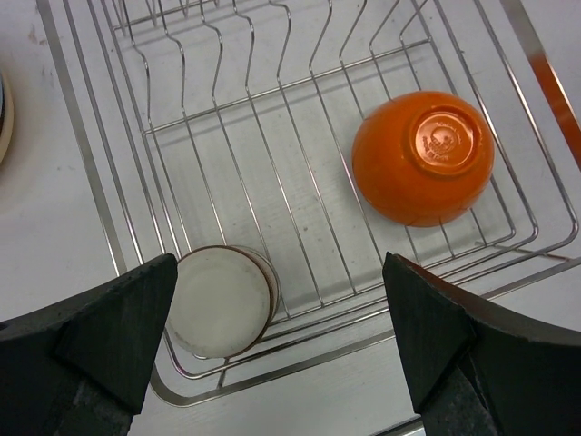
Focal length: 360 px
Which way must the cream cup move to reach the rack at (80, 136), left or right?
Answer:
Left.
If the gripper moves 10 mm straight forward, do its fingertips overshoot the position level with the cream cup?
Answer:
No.
On the screen, to get to the cream cup, which vertical direction does the rack at (80, 136) need to take?
Answer:
Down.
